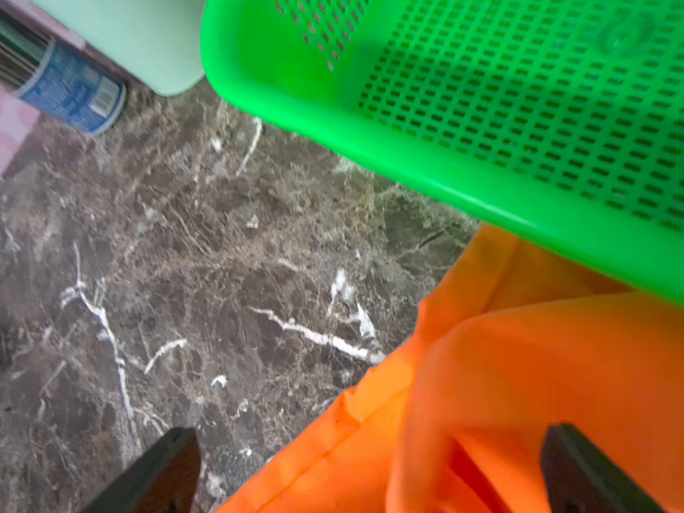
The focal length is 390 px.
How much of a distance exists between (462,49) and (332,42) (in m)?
0.08

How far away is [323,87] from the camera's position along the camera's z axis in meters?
0.25

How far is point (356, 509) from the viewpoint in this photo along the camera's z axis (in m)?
0.21

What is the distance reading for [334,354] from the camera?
24.0 centimetres

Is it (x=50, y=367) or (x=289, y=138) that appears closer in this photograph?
(x=289, y=138)

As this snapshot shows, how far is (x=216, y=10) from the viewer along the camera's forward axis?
0.20 metres

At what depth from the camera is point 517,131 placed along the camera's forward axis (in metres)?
0.21

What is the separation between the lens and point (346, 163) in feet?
0.87

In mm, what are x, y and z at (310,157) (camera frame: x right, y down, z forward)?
(-22, -67, 281)

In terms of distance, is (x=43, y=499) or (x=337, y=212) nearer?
(x=337, y=212)

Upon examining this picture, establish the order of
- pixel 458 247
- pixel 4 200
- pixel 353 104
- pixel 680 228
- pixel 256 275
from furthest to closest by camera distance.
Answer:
pixel 4 200
pixel 256 275
pixel 353 104
pixel 458 247
pixel 680 228

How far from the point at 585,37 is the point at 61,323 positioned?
44.4 centimetres

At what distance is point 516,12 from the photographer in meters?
0.22

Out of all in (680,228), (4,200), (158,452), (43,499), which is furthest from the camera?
(4,200)

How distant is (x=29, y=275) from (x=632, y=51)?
1.697 feet

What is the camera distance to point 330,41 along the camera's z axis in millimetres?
249

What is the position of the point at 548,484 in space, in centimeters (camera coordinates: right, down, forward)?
(4.9, 5.0, 9.4)

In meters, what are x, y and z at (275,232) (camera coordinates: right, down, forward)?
(-0.046, -0.017, 0.281)

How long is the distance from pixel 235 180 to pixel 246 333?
11.2 centimetres

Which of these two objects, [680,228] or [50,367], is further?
[50,367]

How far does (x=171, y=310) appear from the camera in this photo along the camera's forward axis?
1.011 ft

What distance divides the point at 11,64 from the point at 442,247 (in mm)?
373

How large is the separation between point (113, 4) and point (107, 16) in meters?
0.01
